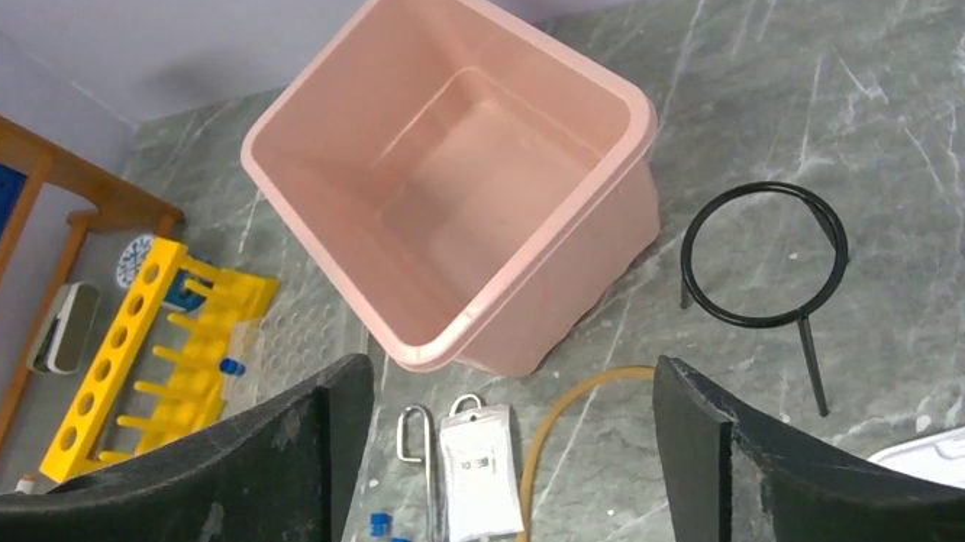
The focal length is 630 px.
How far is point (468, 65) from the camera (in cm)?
57.1
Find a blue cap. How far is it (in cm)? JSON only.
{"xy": [381, 520], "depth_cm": 49.0}
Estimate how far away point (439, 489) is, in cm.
48.7
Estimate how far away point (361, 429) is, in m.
0.142
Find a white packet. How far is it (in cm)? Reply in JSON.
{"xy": [475, 431], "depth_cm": 48.2}
